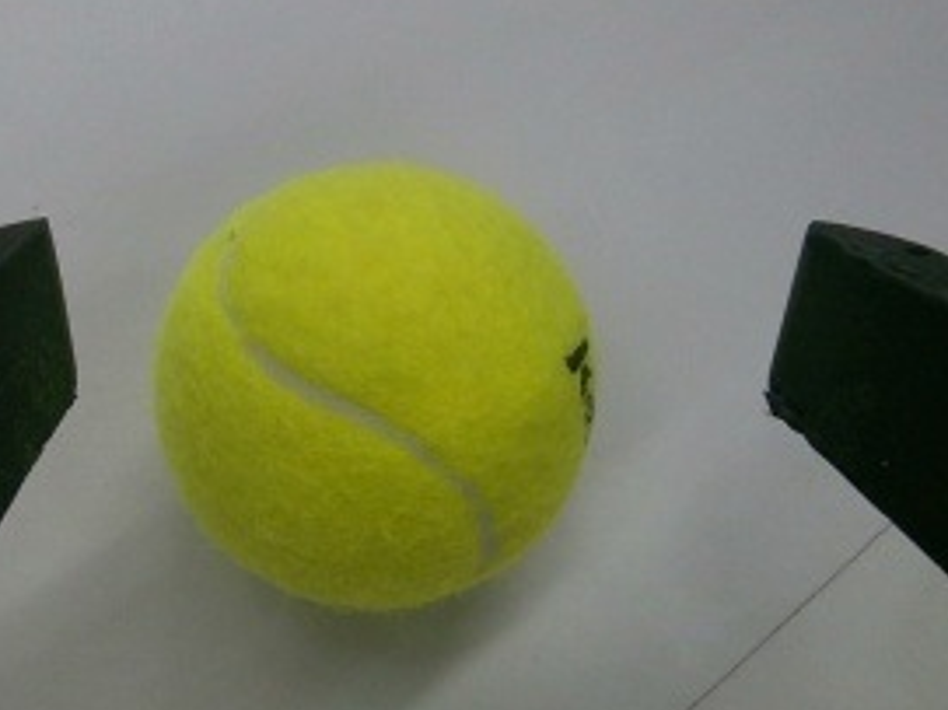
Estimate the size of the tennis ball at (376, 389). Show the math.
Physical size: about 6.0 cm
Edge pixels: (376, 166), (376, 610)
Size in pixels = 610 - 166 = 444 px
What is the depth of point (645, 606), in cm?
13.6
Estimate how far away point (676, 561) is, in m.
0.14
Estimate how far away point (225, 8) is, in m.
0.20
